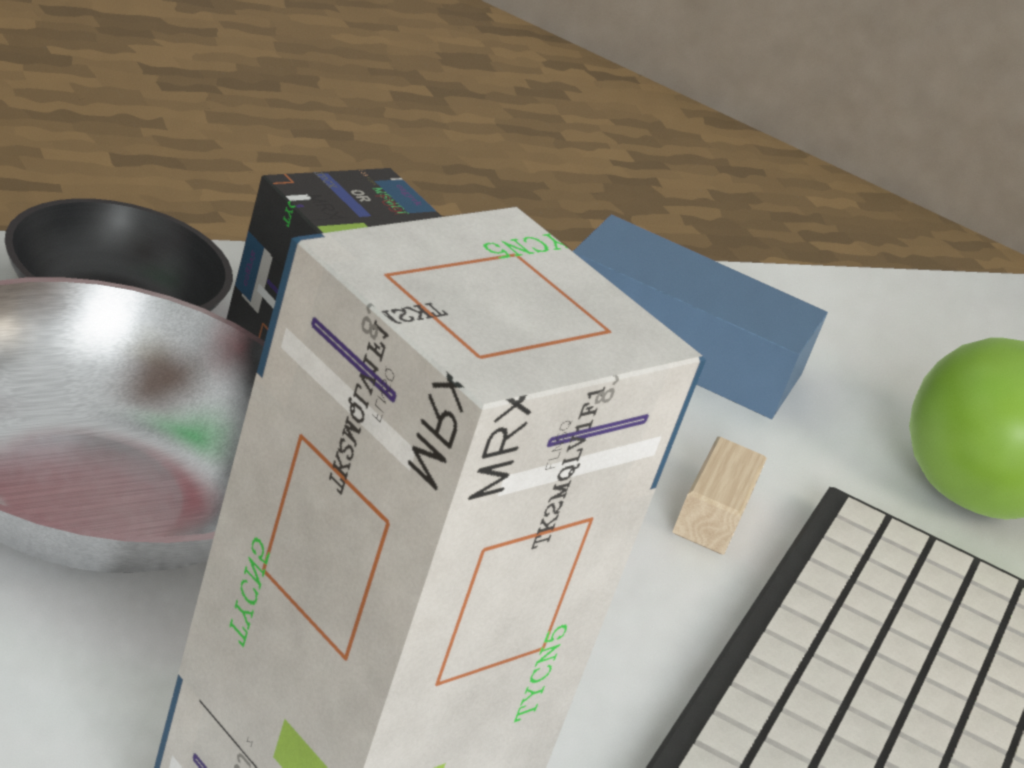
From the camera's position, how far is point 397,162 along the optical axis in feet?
9.197

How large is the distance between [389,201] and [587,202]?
209.8 cm

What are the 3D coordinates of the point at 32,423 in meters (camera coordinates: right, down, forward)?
(-0.170, 0.014, 0.723)

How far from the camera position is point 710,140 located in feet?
10.463

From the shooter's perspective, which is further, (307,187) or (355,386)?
(307,187)

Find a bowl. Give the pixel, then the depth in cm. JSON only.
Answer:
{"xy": [118, 249], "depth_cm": 83.1}

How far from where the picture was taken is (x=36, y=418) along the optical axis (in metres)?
0.726

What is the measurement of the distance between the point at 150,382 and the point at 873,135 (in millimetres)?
2583

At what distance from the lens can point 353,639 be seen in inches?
18.81

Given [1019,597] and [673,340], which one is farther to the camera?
[1019,597]

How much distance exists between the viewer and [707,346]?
88.4 centimetres

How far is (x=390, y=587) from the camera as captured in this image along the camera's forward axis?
1.523 feet

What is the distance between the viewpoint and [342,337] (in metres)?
0.463

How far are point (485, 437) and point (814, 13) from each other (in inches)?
111.71

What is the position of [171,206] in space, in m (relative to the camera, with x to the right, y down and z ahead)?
(-0.420, -0.219, 2.516)

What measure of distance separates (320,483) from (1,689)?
0.612 ft

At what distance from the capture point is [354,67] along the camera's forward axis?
3.035 metres

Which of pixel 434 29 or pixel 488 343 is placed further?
pixel 434 29
